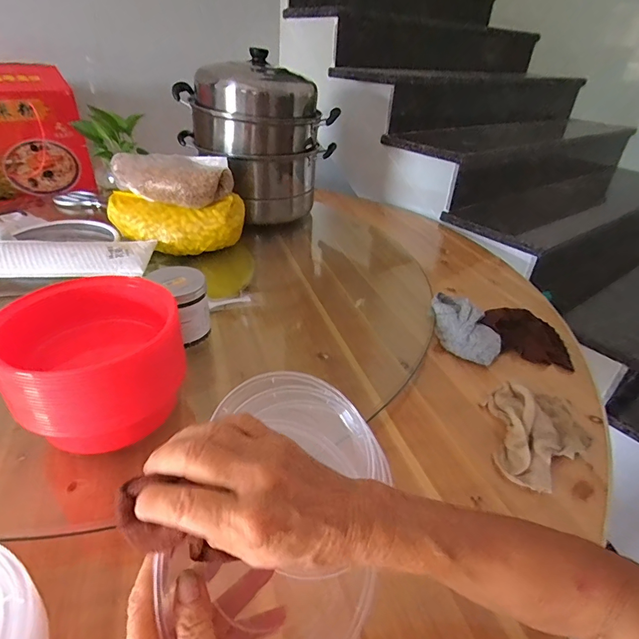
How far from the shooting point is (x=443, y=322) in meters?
0.663

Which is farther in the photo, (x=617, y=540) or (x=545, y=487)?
(x=617, y=540)

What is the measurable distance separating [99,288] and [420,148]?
95.0cm

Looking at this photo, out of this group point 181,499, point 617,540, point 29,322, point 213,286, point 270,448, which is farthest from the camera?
point 617,540

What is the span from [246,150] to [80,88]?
122.5 centimetres

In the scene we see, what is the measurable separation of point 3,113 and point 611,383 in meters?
1.556

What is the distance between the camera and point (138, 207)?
781 mm

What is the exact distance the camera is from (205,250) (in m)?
0.800

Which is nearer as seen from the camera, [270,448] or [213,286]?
[270,448]

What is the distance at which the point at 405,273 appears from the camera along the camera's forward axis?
840mm

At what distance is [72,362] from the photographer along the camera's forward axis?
1.344 ft

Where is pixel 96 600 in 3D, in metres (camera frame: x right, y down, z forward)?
(-0.188, 0.236, 0.337)

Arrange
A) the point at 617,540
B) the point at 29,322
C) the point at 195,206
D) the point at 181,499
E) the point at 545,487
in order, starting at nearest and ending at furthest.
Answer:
the point at 181,499
the point at 29,322
the point at 545,487
the point at 195,206
the point at 617,540

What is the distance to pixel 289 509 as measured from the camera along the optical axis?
22.4cm

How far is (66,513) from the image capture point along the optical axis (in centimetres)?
39.2

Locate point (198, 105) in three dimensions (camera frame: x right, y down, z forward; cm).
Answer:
(-26.6, -47.1, 88.3)

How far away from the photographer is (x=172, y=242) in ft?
2.527

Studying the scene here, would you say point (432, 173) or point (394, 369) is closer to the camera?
point (394, 369)

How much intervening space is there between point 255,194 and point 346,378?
22.70 inches

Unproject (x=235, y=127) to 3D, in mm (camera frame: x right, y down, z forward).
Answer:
(-183, -417, 868)

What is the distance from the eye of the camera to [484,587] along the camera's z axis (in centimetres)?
25.6

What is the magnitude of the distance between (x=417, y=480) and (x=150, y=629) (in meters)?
0.297

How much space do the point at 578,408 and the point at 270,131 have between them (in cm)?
78.1
